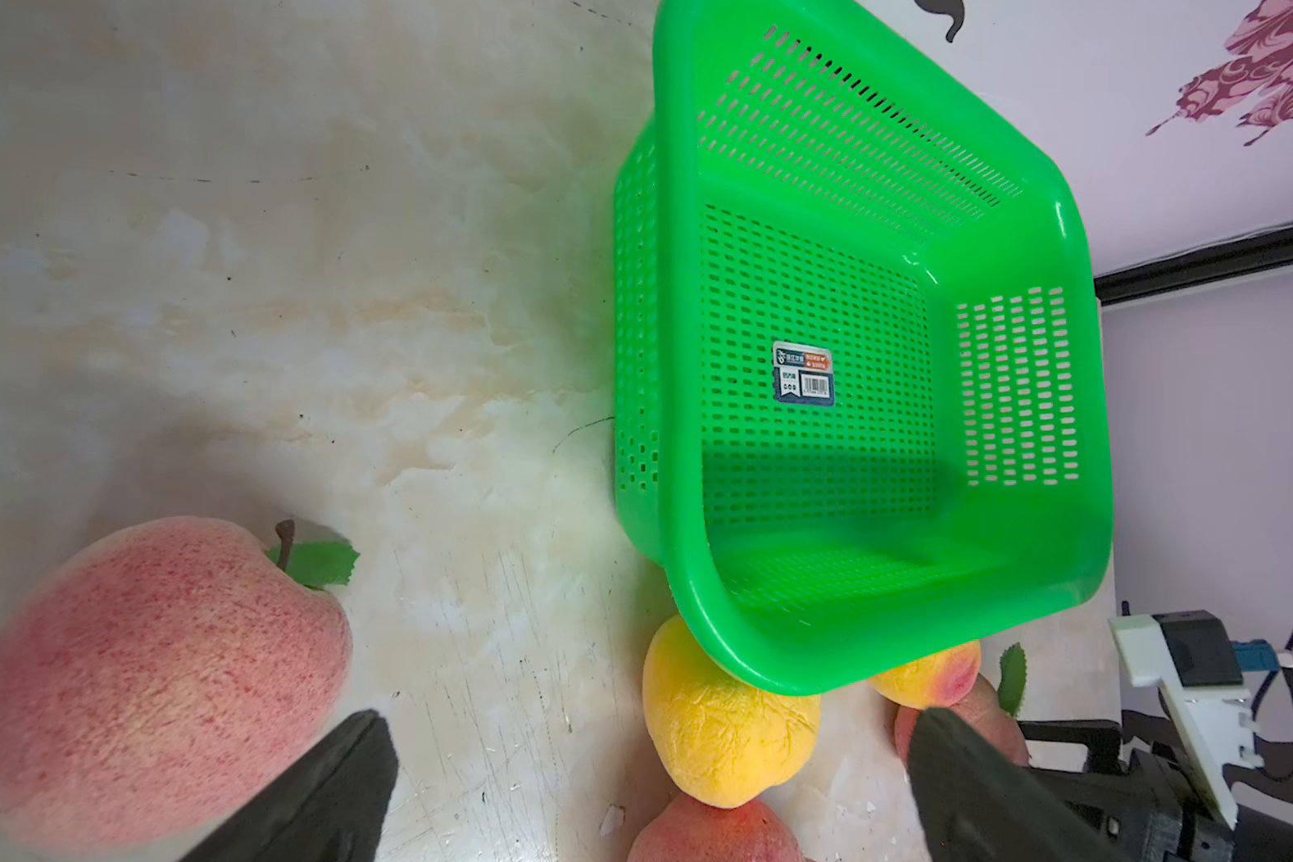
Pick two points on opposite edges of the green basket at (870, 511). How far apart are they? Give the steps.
Actual size: about 25.9 cm
Edge pixels: (862, 9), (864, 677)
Size in the image = sqrt((864 - 862)^2 + (677 - 9)^2) = 668 px
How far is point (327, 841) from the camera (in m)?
0.084
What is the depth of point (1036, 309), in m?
0.385
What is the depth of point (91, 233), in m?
0.167
